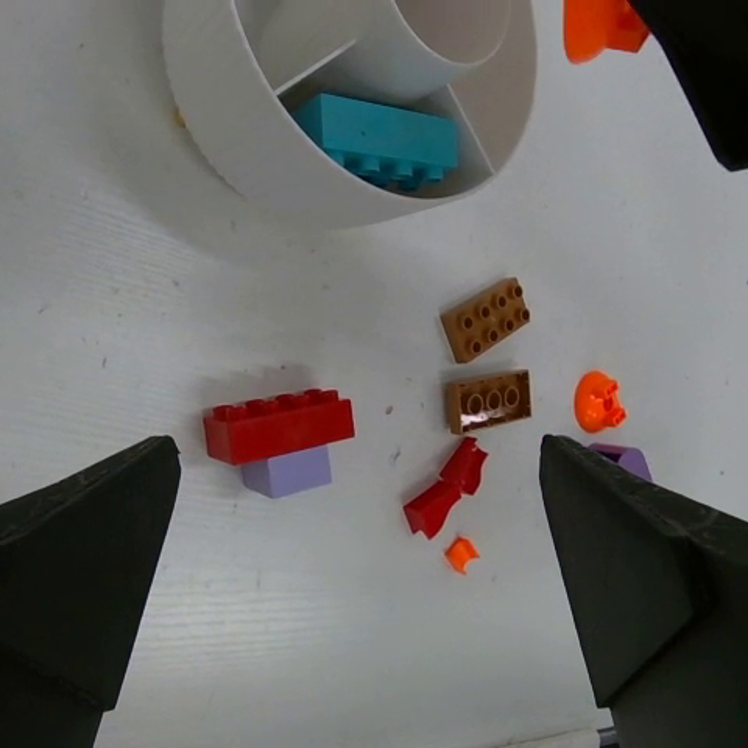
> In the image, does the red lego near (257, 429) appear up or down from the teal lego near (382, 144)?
down
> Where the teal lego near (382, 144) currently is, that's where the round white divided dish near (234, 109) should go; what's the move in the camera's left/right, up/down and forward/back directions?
right by 0.053 meters, down by 0.008 meters and forward by 0.013 meters
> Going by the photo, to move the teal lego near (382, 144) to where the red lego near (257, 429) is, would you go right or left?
left
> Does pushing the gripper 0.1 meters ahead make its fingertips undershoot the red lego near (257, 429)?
no
